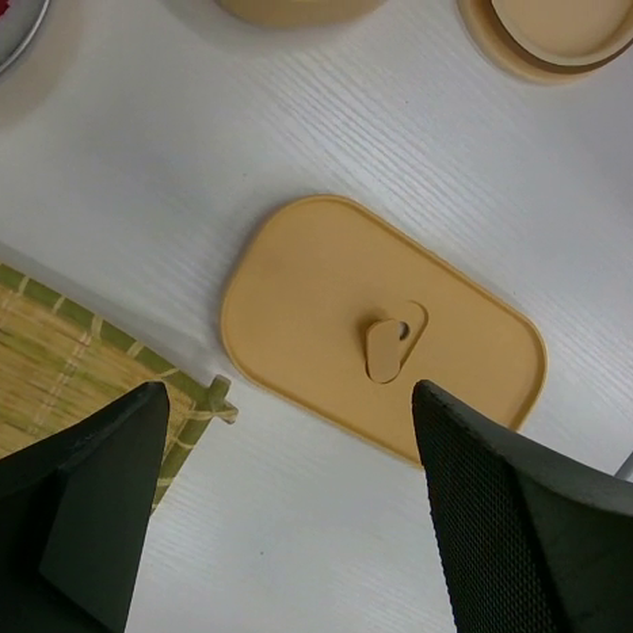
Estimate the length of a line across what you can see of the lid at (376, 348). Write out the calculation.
Actual span ≈ 10.1 cm
Opposite edges: (329, 419), (437, 257)
Span in the image = √((437 - 329)² + (419 - 257)²) = 195 px
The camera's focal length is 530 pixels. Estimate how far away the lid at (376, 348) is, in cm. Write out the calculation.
Distance = focal length × actual span / span in the image = 530 × 10.1 / 195 = 27.5 cm
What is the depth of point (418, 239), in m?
0.277
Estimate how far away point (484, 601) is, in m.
0.094
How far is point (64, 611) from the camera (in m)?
0.086
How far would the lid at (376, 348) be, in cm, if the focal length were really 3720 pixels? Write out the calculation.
Distance = focal length × actual span / span in the image = 3720 × 10.1 / 195 = 192.7 cm
